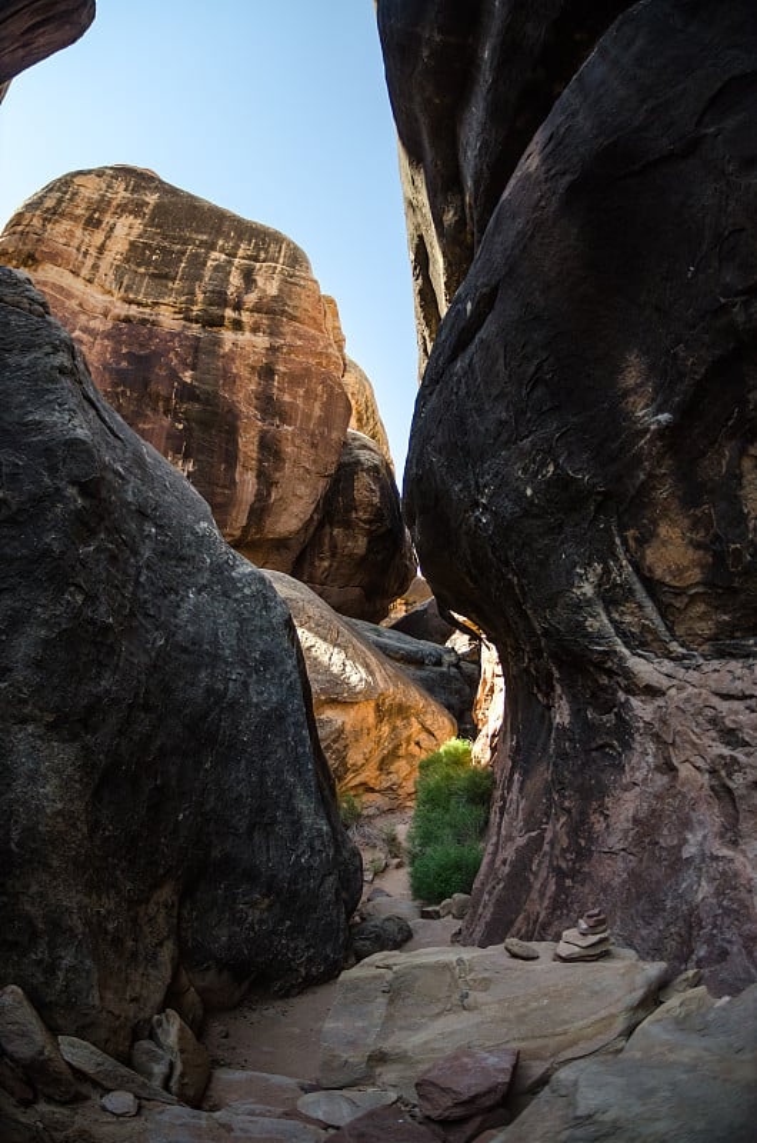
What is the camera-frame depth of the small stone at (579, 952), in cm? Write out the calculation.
Edges: (554, 953), (611, 949)
Real size across the view ≈ 32.4 cm
Size in pixels = sqrt((611 - 554)^2 + (953 - 949)^2) = 57 px
Focal length ≈ 740 px
Distance = focal length * real size / size in pixels = 740 * 32.4 / 57 = 420.6 cm
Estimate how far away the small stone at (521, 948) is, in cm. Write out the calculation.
Edges: (503, 945), (539, 956)
Real size across the view ≈ 22.3 cm
Size in pixels = sqrt((539 - 503)^2 + (956 - 945)^2) = 38 px
Distance = focal length * real size / size in pixels = 740 * 22.3 / 38 = 434.3 cm
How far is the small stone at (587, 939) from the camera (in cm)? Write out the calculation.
Edges: (561, 935), (609, 939)
Real size across the view ≈ 27.7 cm
Size in pixels = sqrt((609 - 561)^2 + (939 - 935)^2) = 48 px
Distance = focal length * real size / size in pixels = 740 * 27.7 / 48 = 427.0 cm
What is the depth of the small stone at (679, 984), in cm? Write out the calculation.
Edges: (661, 994), (701, 973)
Real size across the view ≈ 22.7 cm
Size in pixels = sqrt((701 - 661)^2 + (994 - 973)^2) = 45 px
Distance = focal length * real size / size in pixels = 740 * 22.7 / 45 = 373.3 cm
